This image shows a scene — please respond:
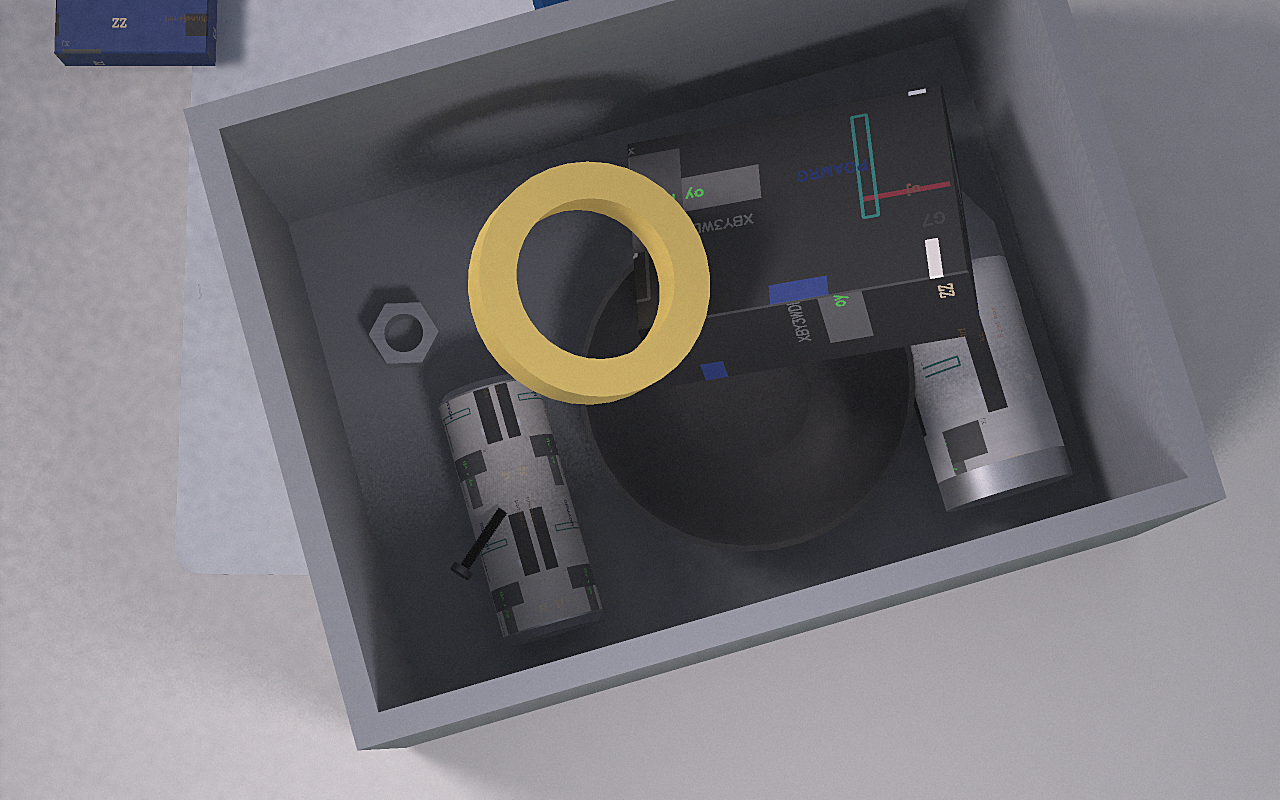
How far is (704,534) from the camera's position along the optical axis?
1.31 meters

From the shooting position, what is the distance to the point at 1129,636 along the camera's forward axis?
134.5cm

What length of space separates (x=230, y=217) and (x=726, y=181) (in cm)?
25.2

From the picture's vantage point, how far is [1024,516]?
135.0 centimetres

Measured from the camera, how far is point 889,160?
1.24 meters

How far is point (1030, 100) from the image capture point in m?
1.24

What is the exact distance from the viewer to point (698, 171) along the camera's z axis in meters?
1.27

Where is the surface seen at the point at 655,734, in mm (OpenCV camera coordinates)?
(8, 175, 1340)

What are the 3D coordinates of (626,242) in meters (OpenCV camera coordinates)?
(-0.007, -0.084, 1.370)

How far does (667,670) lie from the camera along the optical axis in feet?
4.30

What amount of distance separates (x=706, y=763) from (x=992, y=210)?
1.089 feet

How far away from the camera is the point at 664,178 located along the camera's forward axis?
1269mm

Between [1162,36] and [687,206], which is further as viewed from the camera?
[1162,36]

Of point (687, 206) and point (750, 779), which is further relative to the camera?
point (750, 779)

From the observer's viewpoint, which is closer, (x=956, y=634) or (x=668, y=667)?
(x=668, y=667)

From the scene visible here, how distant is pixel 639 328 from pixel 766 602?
6.50 inches

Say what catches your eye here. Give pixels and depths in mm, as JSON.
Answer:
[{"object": "can", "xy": [534, 503], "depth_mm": 1301}]

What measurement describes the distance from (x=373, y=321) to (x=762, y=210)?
0.24m
